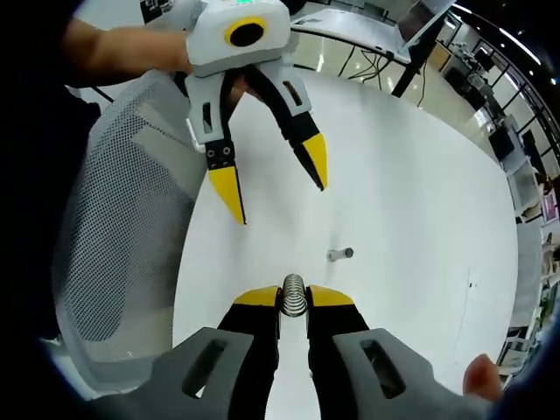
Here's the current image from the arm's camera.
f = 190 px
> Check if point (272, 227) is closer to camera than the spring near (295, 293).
No.
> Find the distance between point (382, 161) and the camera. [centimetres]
30.3 cm.
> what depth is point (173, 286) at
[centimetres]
24.4 cm.
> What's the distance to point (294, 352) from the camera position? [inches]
7.7 in.
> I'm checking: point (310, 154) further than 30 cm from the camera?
No.
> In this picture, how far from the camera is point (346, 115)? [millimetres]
331 mm.
